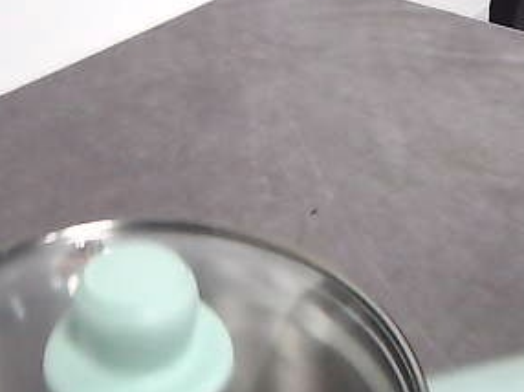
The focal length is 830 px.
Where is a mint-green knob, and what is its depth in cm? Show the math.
Location: (138, 356)
Edge pixels: (72, 305), (226, 385)
Apparent span = √((226 − 72)² + (385 − 305)²) = 174 px
Actual span ≈ 4.4 cm
Distance from the camera = focal length × actual span ÷ apparent span = 830 × 4.4 ÷ 174 = 21.0 cm
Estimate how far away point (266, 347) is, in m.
0.28
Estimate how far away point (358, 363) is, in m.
0.26
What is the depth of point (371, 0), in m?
0.85
